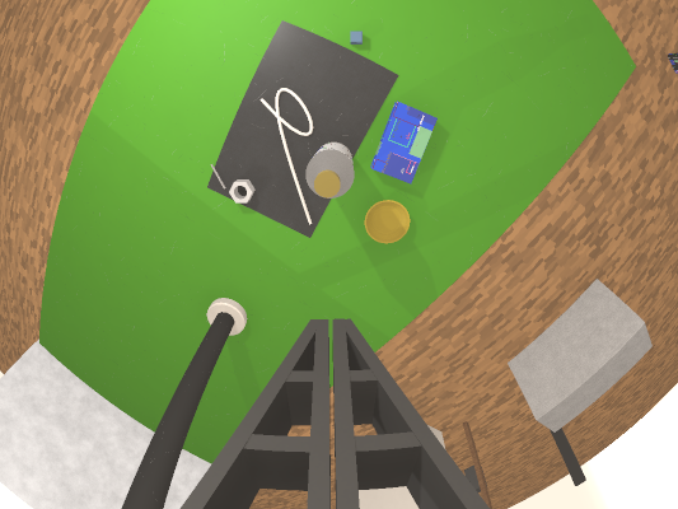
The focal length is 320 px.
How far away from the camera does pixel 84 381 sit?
0.862 metres

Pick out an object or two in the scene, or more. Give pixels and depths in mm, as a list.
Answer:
- block (355, 37): 436 mm
- bottle (332, 163): 382 mm
- box (403, 143): 500 mm
- nut (235, 192): 557 mm
- bowl (387, 222): 584 mm

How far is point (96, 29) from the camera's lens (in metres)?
0.979

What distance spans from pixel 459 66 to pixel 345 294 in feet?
1.600

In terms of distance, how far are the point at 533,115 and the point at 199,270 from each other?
29.19 inches

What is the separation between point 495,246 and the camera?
55.69 inches

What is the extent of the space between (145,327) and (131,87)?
58.1 cm

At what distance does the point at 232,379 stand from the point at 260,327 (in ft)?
0.701

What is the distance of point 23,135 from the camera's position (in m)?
1.178

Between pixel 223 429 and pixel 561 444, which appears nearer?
pixel 223 429

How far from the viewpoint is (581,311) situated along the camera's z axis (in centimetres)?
146.1

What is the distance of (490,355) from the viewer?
1703 mm

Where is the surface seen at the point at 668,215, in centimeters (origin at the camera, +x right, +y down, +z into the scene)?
(212.3, -22.8, 128.8)

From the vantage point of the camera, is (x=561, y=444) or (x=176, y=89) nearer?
(x=176, y=89)

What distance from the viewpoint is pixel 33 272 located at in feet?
5.188

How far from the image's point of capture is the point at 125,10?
3.139 ft

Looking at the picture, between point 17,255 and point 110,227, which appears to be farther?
point 17,255

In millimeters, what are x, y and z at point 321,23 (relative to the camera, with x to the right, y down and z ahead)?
(-27, -384, 441)
